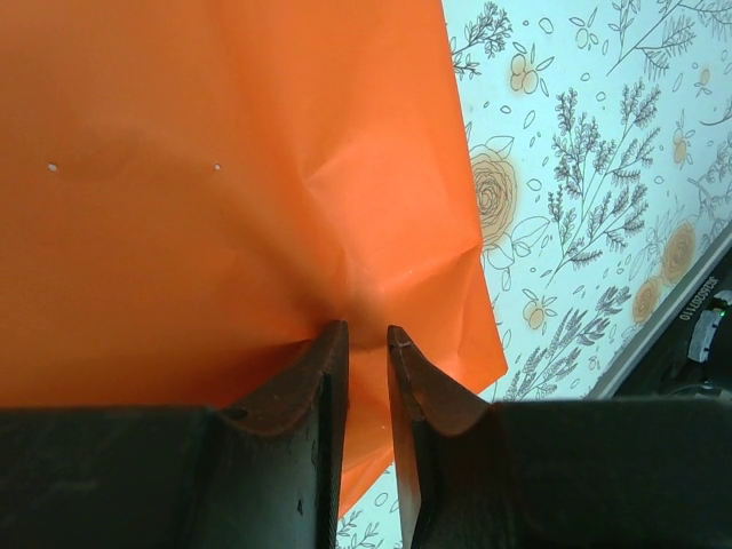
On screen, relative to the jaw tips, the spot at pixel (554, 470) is lower.
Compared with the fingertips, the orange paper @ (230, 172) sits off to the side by 3.5 centimeters to the left.
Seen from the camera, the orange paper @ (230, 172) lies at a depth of 11.4 centimeters.
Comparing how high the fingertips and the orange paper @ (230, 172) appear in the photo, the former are lower.
